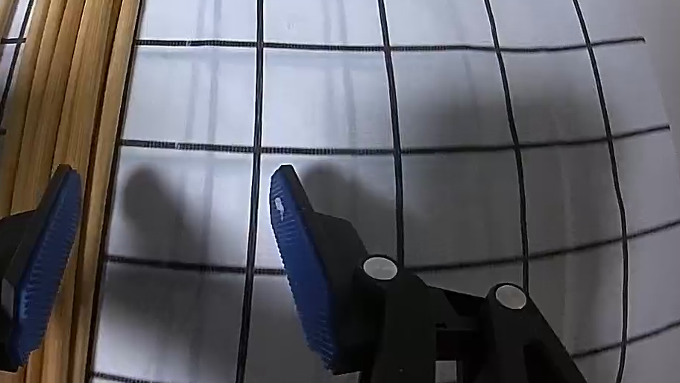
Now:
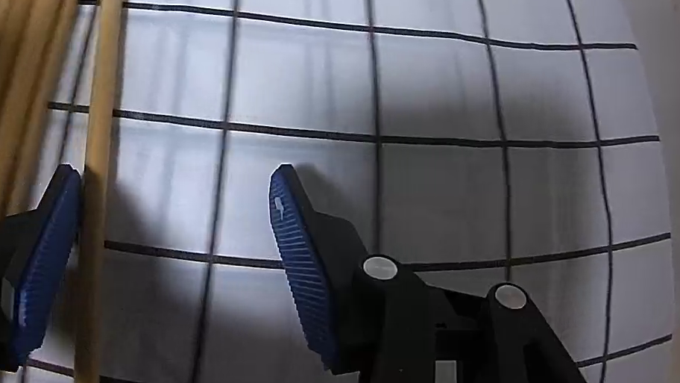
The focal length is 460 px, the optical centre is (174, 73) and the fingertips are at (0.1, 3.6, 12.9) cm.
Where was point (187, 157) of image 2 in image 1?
[224, 180]
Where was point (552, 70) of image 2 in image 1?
[561, 71]
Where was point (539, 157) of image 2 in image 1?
[551, 156]
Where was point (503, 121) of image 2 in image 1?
[515, 125]
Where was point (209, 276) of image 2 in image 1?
[250, 286]
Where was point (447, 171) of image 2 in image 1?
[463, 176]
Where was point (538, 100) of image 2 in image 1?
[548, 102]
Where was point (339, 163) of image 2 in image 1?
[363, 177]
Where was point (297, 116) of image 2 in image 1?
[322, 136]
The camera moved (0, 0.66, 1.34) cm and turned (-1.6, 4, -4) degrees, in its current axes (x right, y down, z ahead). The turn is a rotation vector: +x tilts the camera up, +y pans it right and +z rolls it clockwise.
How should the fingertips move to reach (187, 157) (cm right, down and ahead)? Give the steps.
Same point in image 1: (224, 180)
Lens distortion: too large to triangulate
Depth ≈ 13.0 cm
Right of the camera = (x - centre x) · depth / focal length = (187 - 174) · 13.0 / 460 = 0.4 cm
Down from the camera = (y - centre y) · depth / focal length = (157 - 73) · 13.0 / 460 = 2.4 cm
Offset = (right, down, depth) - fingertips = (0.4, 2.4, 13.0) - (0.1, 3.6, 12.9) = (0.3, -1.2, 0.1) cm
Is that point where the fingertips would close? maybe
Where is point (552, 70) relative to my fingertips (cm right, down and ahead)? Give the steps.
Same point in image 1: (561, 71)
Lens distortion: too large to triangulate
Depth ≈ 12.7 cm
Right of the camera ≈ 13.9 cm
Down from the camera ≈ -0.1 cm
Offset = (right, down, depth) - fingertips = (13.9, -0.1, 12.7) - (0.1, 3.6, 12.9) = (13.8, -3.7, -0.2) cm
Is that point where the fingertips would close? no
